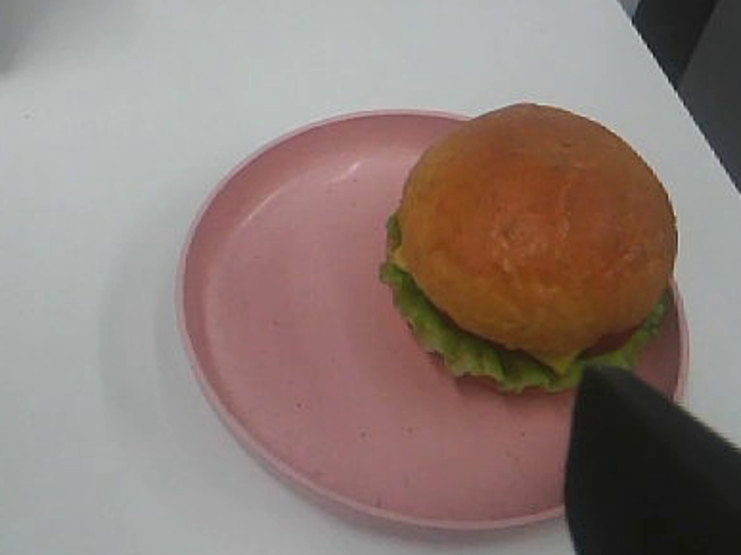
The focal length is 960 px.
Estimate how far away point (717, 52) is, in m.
1.307
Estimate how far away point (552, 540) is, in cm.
33.6
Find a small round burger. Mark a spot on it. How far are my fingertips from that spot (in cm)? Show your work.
Where the fingertips would meet: at (282, 426), depth ≈ 12.0 cm
Small round burger: at (531, 242), depth ≈ 31.4 cm
Ahead = object depth - fingertip depth = 31.4 - 12.0 = 19.4 cm
Right of the fingertips ≈ 8.2 cm
Down from the fingertips ≈ -1.0 cm
Total distance = √(ahead² + right² + down²) = √(19.4² + 8.2² + (-1.0)²) = 21.1 cm
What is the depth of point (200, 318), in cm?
38.2
